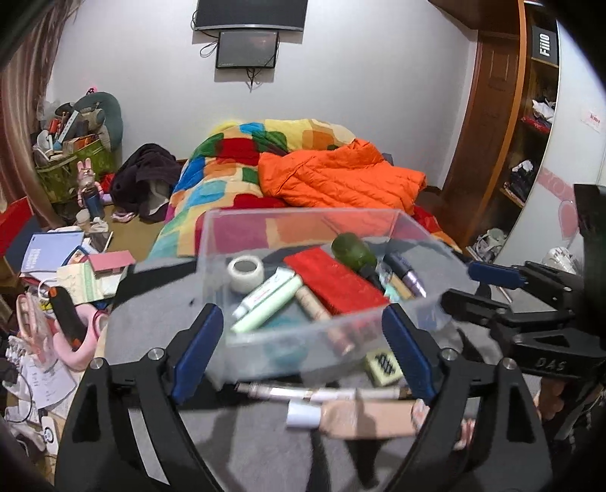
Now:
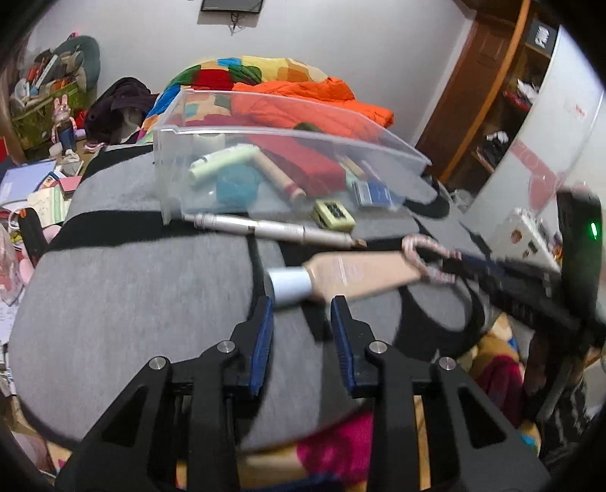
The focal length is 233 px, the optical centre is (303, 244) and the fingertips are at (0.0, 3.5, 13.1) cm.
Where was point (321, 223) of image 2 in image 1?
[371, 376]
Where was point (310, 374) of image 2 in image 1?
out of view
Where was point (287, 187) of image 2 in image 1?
[337, 342]
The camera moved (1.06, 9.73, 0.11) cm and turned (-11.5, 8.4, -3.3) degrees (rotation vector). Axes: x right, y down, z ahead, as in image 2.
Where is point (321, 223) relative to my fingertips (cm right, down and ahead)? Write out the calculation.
Match in image 1: (371, 376)
Lens distortion: too large to triangulate
Depth by eye ~ 19.6 cm
Right of the camera = (x - centre x) * depth / focal length = (321 - 303) * 19.6 / 233 = 1.5 cm
Down from the camera = (y - centre y) * depth / focal length = (223 - 244) * 19.6 / 233 = -1.8 cm
From the fingertips = (right, down, depth) - fingertips = (1.5, -1.8, 19.6) - (0.0, 3.5, 13.1) = (1.5, -5.3, 6.5) cm
Between the fingers? no
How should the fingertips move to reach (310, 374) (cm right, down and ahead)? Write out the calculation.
Match in image 1: out of view, so can't triangulate
Depth by eye ~ 11.1 cm
Right of the camera ~ 0.4 cm
Down from the camera ~ 6.9 cm
From the fingertips = (right, down, depth) - fingertips = (0.4, 6.9, 11.1) - (0.0, 3.5, 13.1) = (0.4, 3.4, -2.0) cm
Between the fingers? no
